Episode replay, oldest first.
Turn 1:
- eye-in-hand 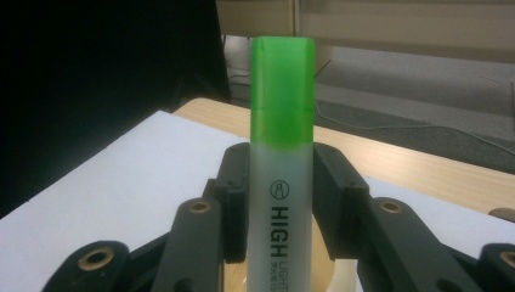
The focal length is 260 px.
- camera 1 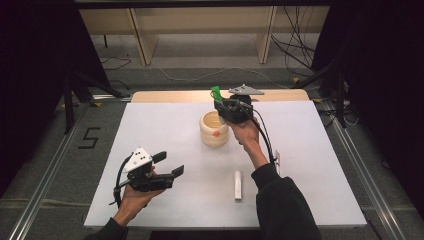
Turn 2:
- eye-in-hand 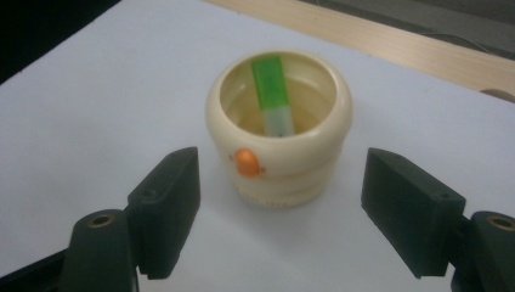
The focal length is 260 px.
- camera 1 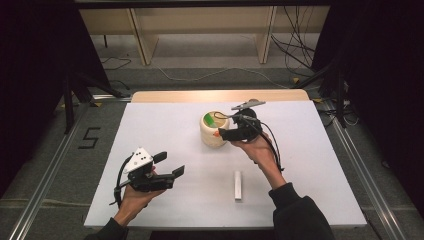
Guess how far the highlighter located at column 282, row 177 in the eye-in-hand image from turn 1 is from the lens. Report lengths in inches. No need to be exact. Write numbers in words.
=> Three inches
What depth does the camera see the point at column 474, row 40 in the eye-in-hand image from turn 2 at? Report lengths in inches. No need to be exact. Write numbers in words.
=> Fifty-two inches
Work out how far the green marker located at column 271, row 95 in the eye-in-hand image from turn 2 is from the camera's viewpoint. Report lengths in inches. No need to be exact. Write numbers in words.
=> Seven inches
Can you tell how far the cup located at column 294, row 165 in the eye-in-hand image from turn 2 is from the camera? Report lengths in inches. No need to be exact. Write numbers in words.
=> Seven inches
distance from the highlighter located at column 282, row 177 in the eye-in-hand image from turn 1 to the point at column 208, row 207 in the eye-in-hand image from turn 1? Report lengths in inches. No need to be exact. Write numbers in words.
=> One inch
